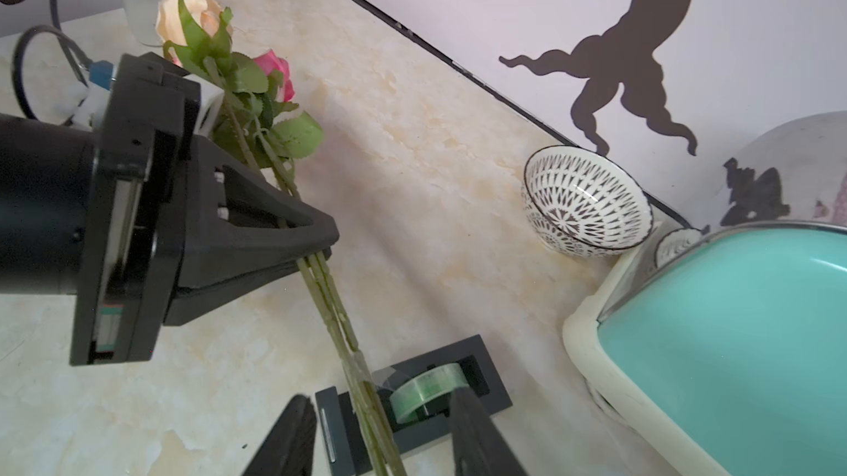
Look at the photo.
On the wrist cam picture, the bouquet at column 295, row 135 is away from where the fingers aim, vertically, by 16 mm up.
To line the gripper up with the toaster at column 782, row 342, it needs to move 200 mm right.
Horizontally, the bouquet at column 295, row 135 is offset from the gripper to the left.
The tape at column 426, row 390 is positioned to the gripper's right.
The axial distance from the jaws to the bouquet at column 295, row 135 is 174 mm.
